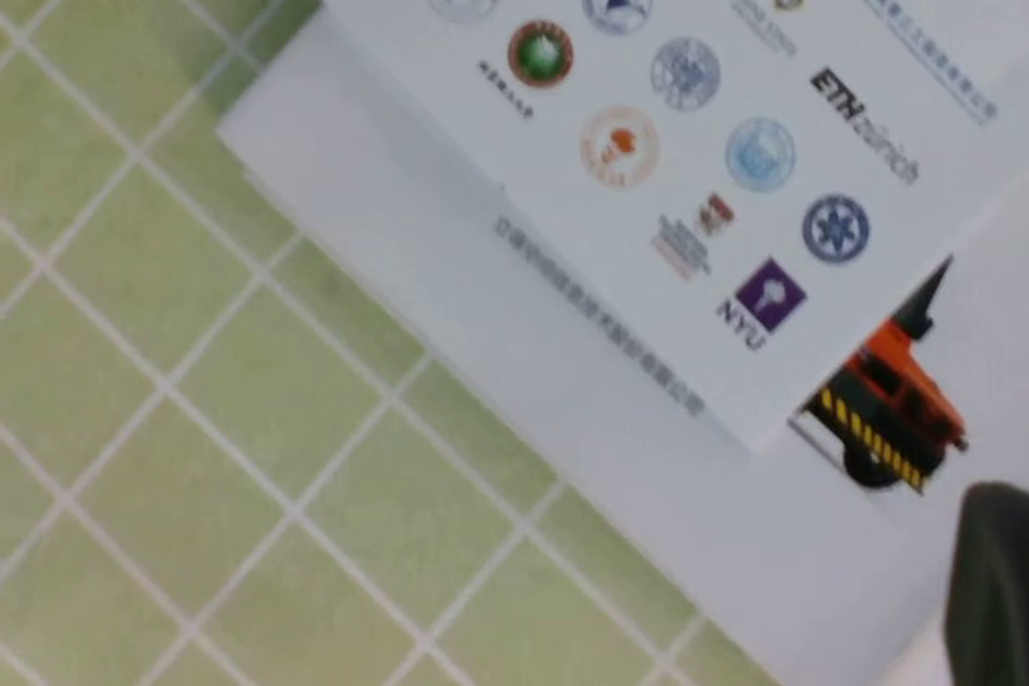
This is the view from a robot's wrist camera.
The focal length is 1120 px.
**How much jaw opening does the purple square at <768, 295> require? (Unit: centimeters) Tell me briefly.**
Maybe 1.3 centimetres.

